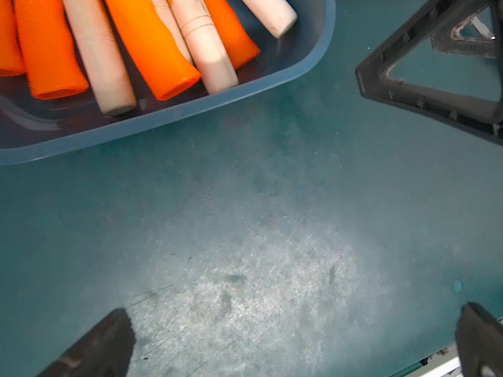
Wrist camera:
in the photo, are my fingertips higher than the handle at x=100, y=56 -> No.
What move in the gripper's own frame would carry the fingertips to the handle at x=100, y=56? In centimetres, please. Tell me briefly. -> The move is 12.3 cm to the left, 5.1 cm up and 15.3 cm forward.
